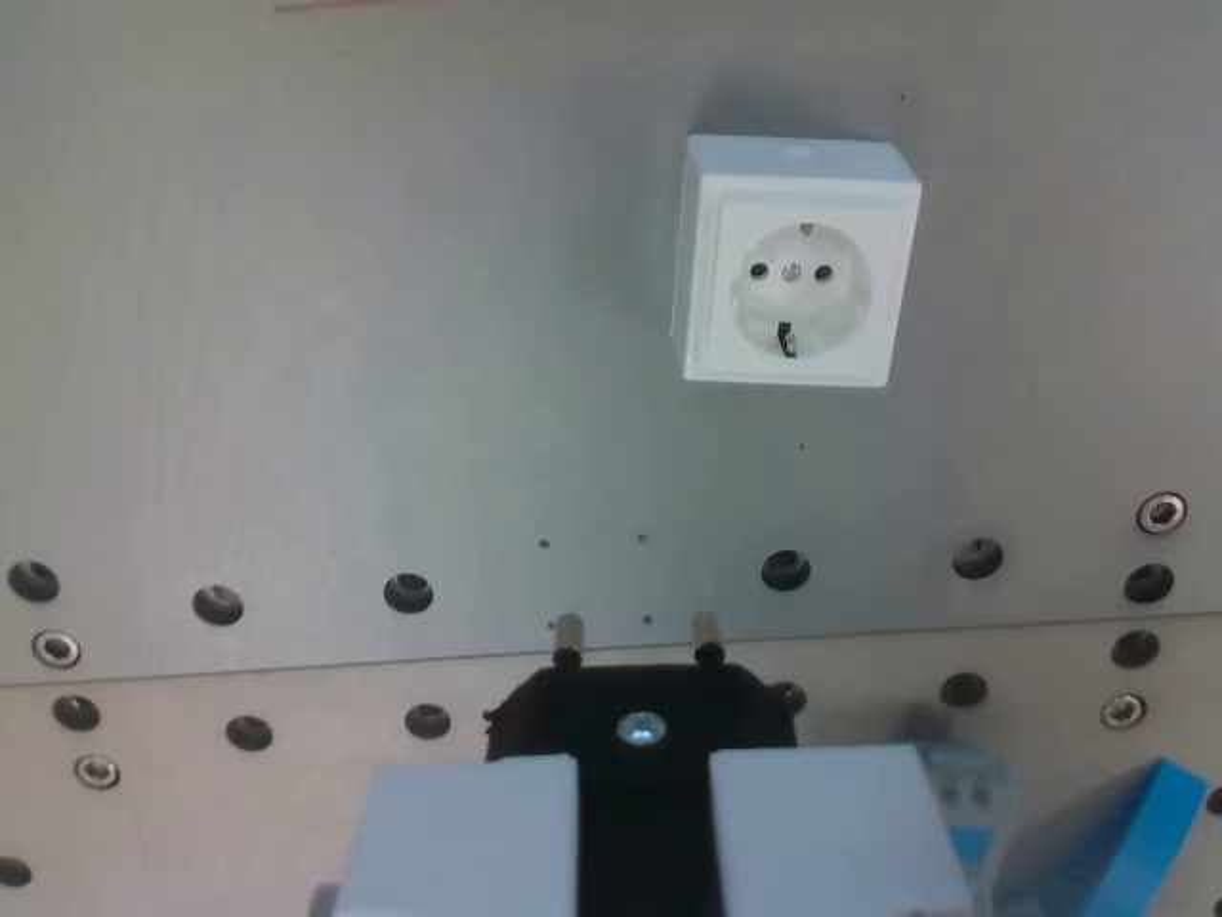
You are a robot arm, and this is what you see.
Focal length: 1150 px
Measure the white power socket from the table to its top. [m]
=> 0.057
